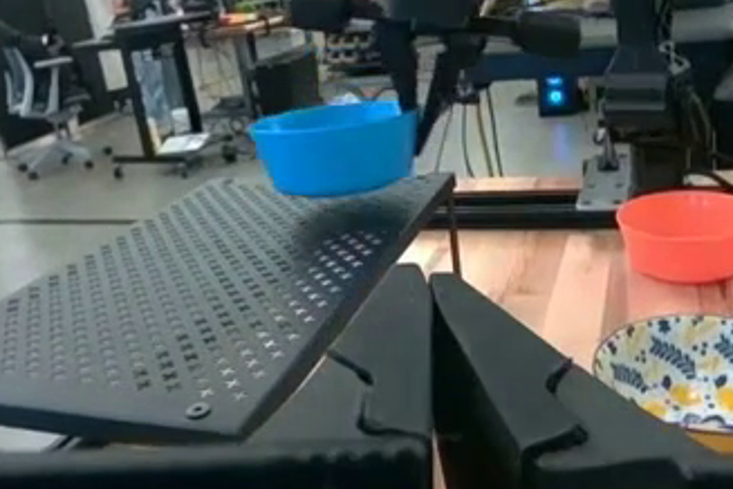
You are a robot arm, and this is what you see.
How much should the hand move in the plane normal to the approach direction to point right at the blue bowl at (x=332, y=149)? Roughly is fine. The in-plane displacement from the gripper axis to the blue bowl at (x=332, y=149) amounts to 4 cm left and 10 cm down.
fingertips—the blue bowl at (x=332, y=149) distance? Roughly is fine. The blue bowl is located 38 cm from the end effector's fingertips.
